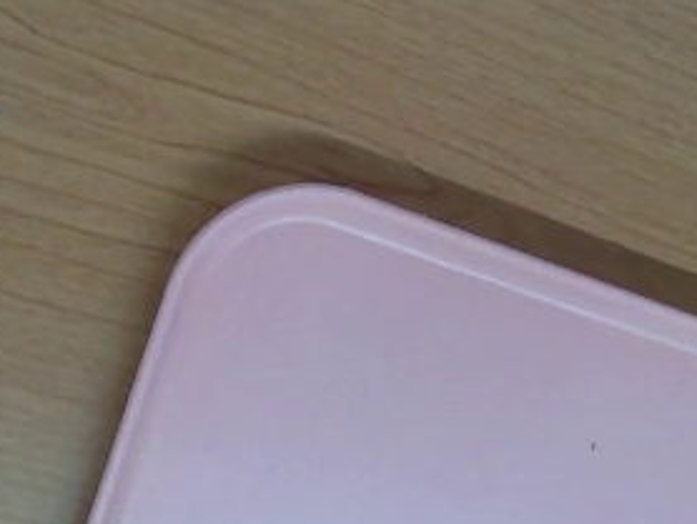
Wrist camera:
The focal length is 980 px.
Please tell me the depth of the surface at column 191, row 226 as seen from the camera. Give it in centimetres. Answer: 23.6
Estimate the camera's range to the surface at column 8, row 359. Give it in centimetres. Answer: 23.1
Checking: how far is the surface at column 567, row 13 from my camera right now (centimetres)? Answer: 24.9
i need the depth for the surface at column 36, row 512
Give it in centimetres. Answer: 23.7
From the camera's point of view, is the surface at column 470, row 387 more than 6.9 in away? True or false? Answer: true
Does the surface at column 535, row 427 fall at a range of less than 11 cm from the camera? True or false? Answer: false
